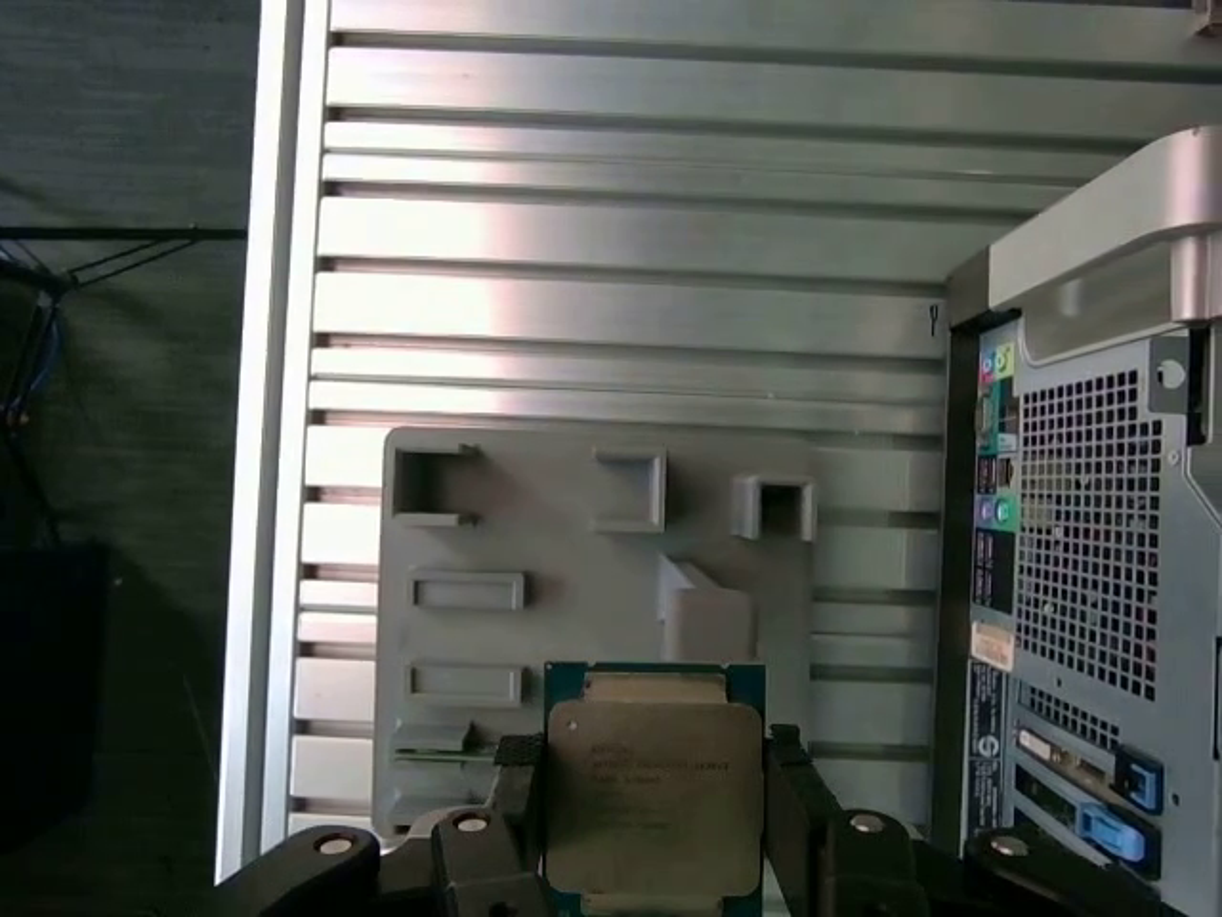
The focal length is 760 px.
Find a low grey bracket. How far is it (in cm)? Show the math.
Location: (770, 505)
Edge pixels: (731, 506), (815, 508)
Span in pixels = √((815 - 731)² + (508 - 506)²) = 84 px
Actual span ≈ 4.1 cm
Depth = focal length · actual span / span in pixels = 760 · 4.1 / 84 = 37.1 cm
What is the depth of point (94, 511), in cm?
124.5
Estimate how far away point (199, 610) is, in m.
1.234
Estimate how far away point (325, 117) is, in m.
0.396
